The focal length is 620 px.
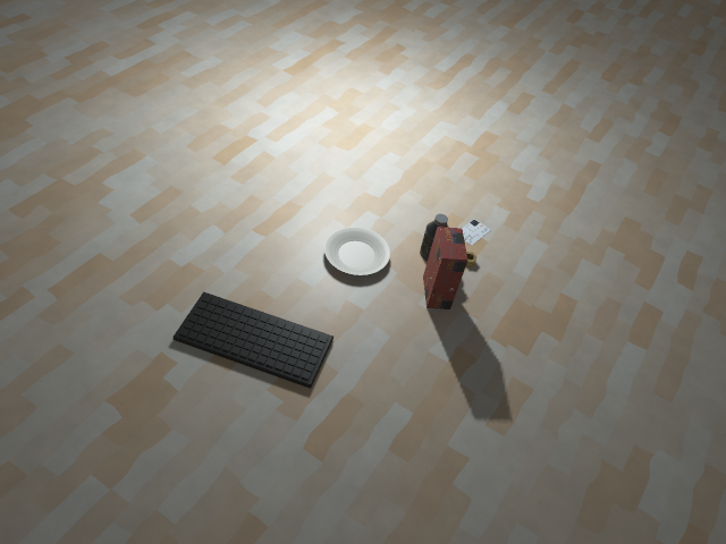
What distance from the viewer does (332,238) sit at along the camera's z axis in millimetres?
1486

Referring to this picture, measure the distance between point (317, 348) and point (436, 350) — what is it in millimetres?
256

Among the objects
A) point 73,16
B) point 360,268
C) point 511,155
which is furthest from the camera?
point 73,16

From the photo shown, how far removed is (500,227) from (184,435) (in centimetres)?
93.1

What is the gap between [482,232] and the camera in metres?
1.582

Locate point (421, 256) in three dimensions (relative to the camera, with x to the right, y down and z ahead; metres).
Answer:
(0.142, -0.037, 1.502)

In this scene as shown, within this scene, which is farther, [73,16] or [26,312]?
[73,16]

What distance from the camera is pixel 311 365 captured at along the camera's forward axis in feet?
4.074

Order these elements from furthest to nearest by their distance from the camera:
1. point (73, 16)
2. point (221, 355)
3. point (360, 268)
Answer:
1. point (73, 16)
2. point (360, 268)
3. point (221, 355)

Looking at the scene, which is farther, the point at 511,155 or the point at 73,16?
the point at 73,16

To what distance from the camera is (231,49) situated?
6.647 feet

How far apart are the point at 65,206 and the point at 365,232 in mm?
720

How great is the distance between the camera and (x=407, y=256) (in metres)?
1.496

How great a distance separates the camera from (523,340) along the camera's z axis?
4.487 feet

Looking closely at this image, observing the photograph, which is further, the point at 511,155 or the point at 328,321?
the point at 511,155

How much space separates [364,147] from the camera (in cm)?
176.0

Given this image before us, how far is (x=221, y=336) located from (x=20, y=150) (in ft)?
2.643

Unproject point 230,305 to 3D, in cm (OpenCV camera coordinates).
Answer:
(-28.1, 7.1, 131.7)

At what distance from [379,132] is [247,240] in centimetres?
58.2

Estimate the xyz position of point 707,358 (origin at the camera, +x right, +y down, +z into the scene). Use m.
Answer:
(0.776, 0.196, 1.394)

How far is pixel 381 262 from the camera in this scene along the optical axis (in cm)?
145.5

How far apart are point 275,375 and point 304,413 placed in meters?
0.100

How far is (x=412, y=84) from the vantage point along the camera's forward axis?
2012 millimetres
